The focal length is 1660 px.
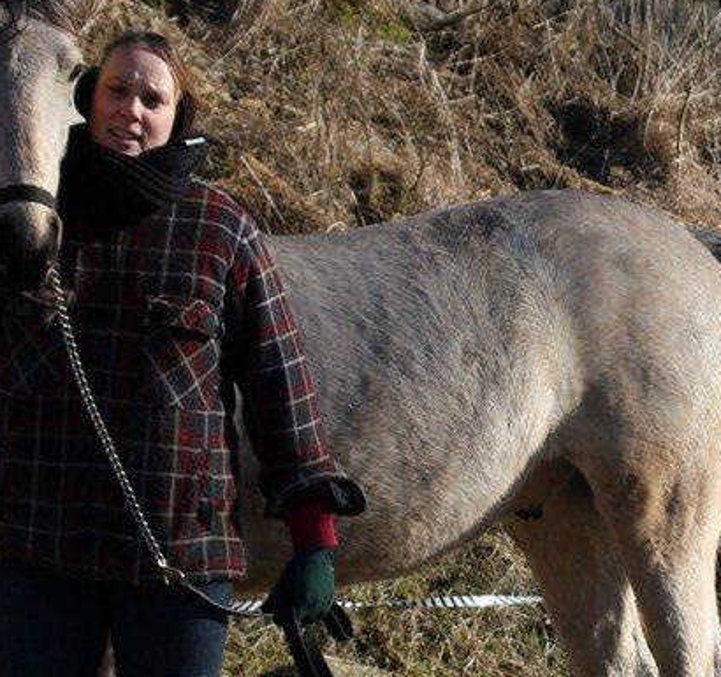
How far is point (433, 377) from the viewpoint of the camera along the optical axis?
4.46 meters

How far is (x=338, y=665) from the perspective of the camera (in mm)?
6603

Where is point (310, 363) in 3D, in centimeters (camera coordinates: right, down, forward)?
(-13, 6, 432)

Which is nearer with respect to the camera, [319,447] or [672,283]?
[319,447]

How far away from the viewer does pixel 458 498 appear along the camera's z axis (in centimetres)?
444

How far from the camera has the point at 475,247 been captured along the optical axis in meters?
4.70

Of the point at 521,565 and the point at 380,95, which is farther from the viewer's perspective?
the point at 380,95

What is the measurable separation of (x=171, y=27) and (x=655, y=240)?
16.9ft

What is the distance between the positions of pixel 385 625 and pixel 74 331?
12.7 ft

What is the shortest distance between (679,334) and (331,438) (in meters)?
1.03

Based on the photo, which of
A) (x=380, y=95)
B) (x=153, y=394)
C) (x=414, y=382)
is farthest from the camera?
(x=380, y=95)

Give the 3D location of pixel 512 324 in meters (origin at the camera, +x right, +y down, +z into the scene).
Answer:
(0.42, -0.04, 4.55)

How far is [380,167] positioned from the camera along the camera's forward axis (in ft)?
28.5

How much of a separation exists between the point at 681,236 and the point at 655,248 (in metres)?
0.18

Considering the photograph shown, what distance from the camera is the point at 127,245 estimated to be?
131 inches

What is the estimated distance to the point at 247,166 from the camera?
8.24 m

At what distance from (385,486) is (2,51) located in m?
1.61

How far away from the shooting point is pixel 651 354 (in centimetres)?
453

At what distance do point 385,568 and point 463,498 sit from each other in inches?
11.3

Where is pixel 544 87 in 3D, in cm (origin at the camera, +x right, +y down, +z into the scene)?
(111, -152, 1007)

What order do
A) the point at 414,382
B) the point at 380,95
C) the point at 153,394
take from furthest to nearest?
the point at 380,95, the point at 414,382, the point at 153,394

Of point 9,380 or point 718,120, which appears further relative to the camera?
point 718,120

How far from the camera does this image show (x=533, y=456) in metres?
4.54
